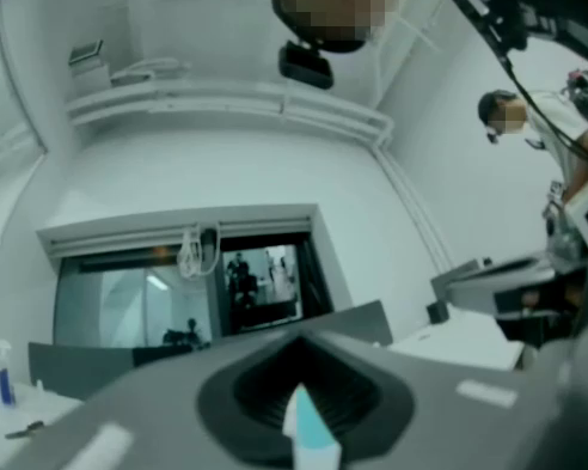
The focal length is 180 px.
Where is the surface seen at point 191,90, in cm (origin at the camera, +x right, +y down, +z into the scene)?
(-93.0, -132.6, 128.2)

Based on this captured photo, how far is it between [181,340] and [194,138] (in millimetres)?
1688

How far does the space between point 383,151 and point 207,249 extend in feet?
7.70

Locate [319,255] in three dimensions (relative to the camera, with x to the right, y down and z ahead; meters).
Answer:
(0.198, 0.156, 1.366)

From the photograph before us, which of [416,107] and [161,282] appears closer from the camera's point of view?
[161,282]

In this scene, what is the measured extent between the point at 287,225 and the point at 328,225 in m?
0.32

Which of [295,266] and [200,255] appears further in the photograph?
[295,266]

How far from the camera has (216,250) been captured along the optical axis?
1.19 meters

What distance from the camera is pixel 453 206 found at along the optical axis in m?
1.48

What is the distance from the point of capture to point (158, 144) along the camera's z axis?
1278 millimetres

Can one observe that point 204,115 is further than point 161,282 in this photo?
Yes

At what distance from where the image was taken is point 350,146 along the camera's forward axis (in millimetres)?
2052

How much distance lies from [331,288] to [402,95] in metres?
2.64

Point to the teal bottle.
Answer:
(311, 426)

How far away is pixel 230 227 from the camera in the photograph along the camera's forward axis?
4.044 ft

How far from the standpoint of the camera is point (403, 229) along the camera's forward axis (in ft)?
4.99

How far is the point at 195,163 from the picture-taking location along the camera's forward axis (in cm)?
125.3

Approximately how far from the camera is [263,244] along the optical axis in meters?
1.54
